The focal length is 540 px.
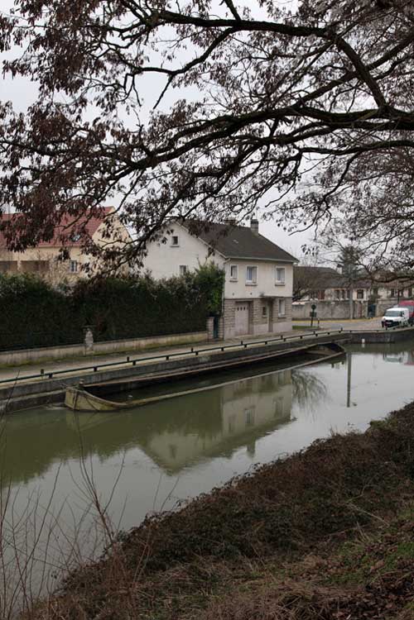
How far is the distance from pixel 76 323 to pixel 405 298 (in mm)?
45036

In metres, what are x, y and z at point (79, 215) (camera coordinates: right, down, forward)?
(-1.31, -0.98, 5.62)

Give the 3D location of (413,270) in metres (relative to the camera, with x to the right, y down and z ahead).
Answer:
(5.42, -1.03, 14.25)

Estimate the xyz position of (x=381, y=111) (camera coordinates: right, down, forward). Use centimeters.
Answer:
(192, -219, 597)

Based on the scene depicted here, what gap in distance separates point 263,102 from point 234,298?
23.3m

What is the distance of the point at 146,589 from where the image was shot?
14.7 ft

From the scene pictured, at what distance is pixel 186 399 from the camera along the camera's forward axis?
56.3ft

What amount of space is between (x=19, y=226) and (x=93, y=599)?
11.4 feet

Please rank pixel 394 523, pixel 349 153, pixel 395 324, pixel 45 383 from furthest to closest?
pixel 395 324 → pixel 45 383 → pixel 349 153 → pixel 394 523

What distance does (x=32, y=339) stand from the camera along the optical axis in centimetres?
1881

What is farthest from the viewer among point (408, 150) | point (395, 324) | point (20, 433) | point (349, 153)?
point (395, 324)

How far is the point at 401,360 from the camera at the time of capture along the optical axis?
27375 millimetres

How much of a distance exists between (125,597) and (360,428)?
10.5m

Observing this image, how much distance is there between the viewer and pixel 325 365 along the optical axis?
83.0 feet

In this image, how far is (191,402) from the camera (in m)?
16.9

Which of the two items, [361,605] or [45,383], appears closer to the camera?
[361,605]

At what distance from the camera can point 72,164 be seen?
555 centimetres

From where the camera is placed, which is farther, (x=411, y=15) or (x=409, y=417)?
(x=409, y=417)

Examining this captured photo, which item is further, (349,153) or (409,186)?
(409,186)

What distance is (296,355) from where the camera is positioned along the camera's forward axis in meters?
26.6

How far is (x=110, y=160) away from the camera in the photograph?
585cm

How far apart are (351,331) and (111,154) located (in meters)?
30.9

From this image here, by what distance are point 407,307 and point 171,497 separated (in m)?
41.0
